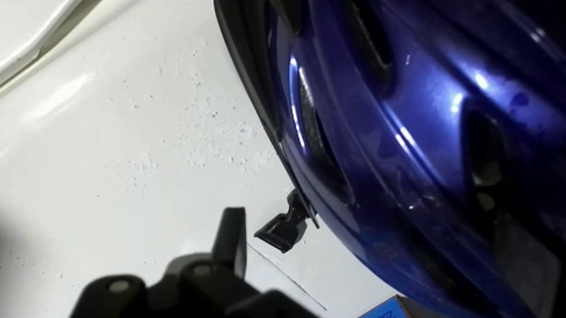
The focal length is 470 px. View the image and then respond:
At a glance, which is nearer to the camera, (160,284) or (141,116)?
(160,284)

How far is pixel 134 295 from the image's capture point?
10.3 centimetres

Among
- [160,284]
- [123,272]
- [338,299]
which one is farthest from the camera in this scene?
[338,299]

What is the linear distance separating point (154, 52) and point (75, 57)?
0.043 metres

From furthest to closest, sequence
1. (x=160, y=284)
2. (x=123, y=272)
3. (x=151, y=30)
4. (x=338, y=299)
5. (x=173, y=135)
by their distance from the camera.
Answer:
(x=338, y=299), (x=123, y=272), (x=173, y=135), (x=151, y=30), (x=160, y=284)

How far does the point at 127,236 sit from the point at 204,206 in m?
0.053

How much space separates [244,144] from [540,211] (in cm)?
18.8

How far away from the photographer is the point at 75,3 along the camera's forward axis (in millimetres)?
258

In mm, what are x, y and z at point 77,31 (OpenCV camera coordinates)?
(-116, -72, 264)

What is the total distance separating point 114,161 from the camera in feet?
0.907

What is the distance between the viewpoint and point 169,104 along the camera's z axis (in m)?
0.269

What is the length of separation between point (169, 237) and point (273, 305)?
223 millimetres

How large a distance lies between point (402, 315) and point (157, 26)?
0.262 metres

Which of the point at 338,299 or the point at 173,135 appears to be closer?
the point at 173,135

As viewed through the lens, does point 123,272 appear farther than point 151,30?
Yes

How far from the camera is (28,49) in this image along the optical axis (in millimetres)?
259

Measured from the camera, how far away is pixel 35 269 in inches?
11.67

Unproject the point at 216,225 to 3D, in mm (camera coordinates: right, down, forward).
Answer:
(-44, 44, 305)

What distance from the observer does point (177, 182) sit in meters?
0.289

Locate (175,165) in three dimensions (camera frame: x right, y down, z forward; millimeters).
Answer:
(-66, 4, 284)

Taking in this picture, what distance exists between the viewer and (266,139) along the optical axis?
0.286 metres

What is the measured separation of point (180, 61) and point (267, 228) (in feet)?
0.403

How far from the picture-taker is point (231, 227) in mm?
137
